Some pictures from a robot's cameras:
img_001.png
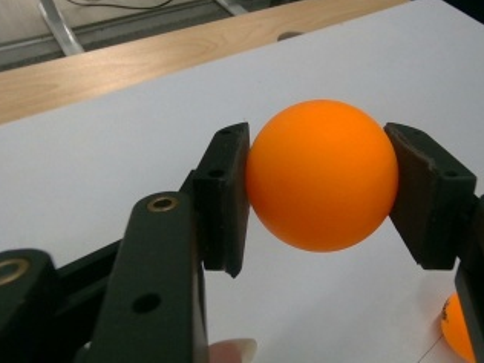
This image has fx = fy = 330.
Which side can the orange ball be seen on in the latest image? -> Right.
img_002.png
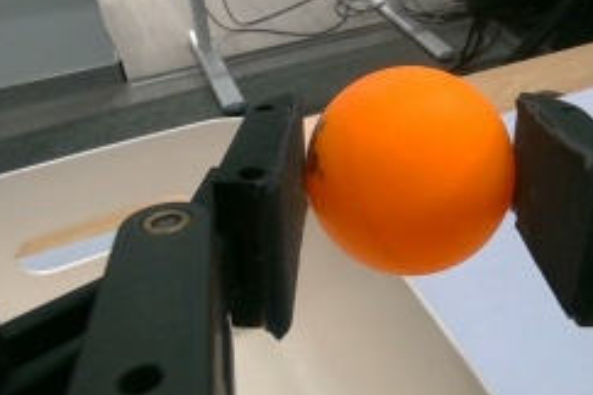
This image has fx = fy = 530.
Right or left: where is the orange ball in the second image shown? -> Right.
